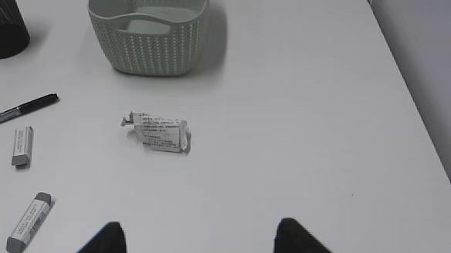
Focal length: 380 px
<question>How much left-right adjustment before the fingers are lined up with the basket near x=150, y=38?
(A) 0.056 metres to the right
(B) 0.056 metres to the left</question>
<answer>(B) 0.056 metres to the left</answer>
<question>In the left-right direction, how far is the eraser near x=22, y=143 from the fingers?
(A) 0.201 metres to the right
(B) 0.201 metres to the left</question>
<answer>(B) 0.201 metres to the left</answer>
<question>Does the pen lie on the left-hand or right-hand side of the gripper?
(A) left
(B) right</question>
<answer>(A) left</answer>
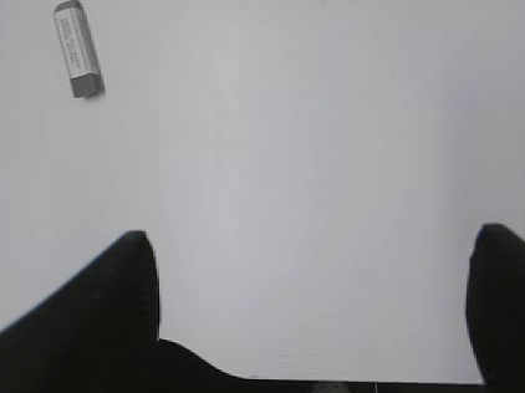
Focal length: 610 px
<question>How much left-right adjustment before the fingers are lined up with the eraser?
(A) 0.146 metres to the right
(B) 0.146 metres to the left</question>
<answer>(B) 0.146 metres to the left</answer>
